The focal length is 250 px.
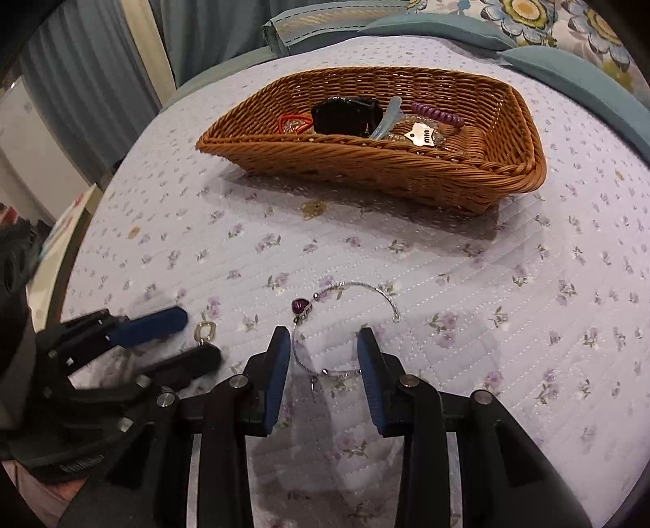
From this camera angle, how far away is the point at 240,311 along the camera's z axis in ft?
0.491

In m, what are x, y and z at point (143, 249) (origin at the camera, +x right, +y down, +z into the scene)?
(-0.183, -0.021, 0.204)

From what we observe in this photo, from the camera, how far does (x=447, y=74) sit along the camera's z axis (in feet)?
0.569

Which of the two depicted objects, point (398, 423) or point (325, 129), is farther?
point (325, 129)

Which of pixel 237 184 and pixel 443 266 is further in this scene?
pixel 237 184

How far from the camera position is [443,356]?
0.108m

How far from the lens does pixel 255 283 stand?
16.0 centimetres

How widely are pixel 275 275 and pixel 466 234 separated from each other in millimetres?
129

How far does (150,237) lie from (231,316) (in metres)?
0.152

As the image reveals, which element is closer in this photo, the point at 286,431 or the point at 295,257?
the point at 286,431

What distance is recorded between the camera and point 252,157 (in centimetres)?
19.1

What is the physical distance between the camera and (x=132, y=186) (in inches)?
12.17

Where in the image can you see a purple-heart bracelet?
[345, 308]

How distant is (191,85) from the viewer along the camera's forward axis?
1.051 meters

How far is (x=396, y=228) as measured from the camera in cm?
16.0

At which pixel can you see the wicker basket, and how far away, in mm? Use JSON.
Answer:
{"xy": [365, 162], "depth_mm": 129}

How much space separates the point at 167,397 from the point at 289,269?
110mm

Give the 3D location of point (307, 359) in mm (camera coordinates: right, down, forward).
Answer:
(-9, 46, 126)

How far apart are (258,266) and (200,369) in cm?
8.0
